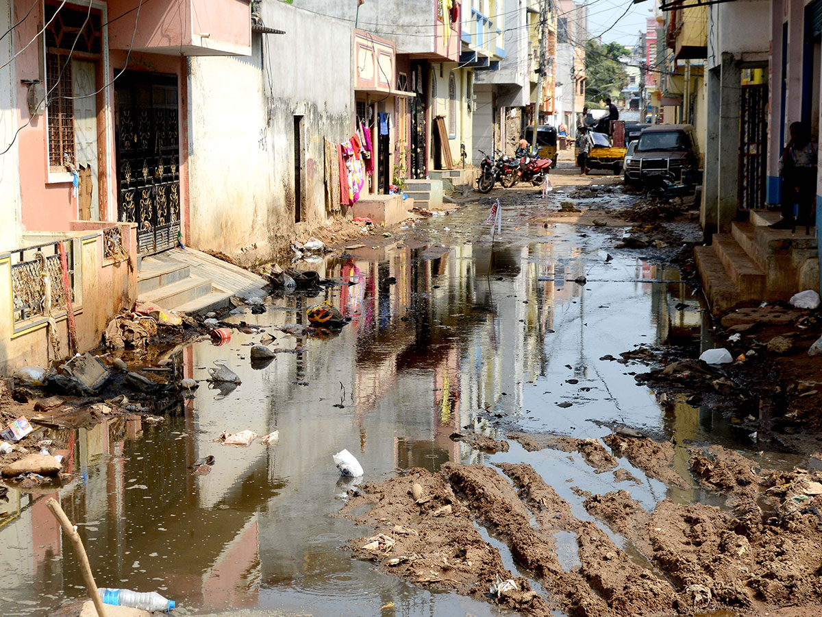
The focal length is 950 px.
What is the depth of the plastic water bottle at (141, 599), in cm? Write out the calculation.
Edge pixels: (101, 596), (175, 604)
Actual size ≈ 35.1 cm
Apparent size = √((175 - 101)² + (604 - 596)²) = 74 px
Depth = focal length · actual size / apparent size = 950 · 35.1 / 74 = 450.6 cm
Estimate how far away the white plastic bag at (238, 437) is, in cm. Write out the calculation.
Edge pixels: (224, 437), (257, 437)
Actual size ≈ 24.7 cm
Apparent size = 257 - 224 = 33 px
Depth = focal length · actual size / apparent size = 950 · 24.7 / 33 = 711.1 cm
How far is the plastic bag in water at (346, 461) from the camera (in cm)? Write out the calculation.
Edge pixels: (342, 450), (356, 477)
Actual size ≈ 20.8 cm
Apparent size = √((356 - 342)² + (477 - 450)²) = 30 px
Depth = focal length · actual size / apparent size = 950 · 20.8 / 30 = 658.7 cm
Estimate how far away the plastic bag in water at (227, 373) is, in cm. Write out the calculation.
Edge pixels: (208, 373), (239, 376)
Actual size ≈ 28.3 cm
Apparent size = √((239 - 208)² + (376 - 373)²) = 31 px
Depth = focal length · actual size / apparent size = 950 · 28.3 / 31 = 867.3 cm
